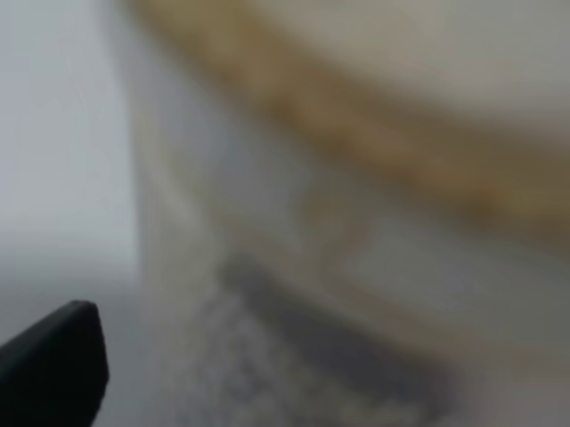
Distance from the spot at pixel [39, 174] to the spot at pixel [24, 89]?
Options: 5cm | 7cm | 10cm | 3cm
3cm
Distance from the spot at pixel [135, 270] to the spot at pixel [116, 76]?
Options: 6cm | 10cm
6cm
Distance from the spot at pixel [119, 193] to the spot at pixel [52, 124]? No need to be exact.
3cm
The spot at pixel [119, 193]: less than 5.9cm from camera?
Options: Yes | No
No
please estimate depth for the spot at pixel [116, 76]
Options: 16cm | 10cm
16cm
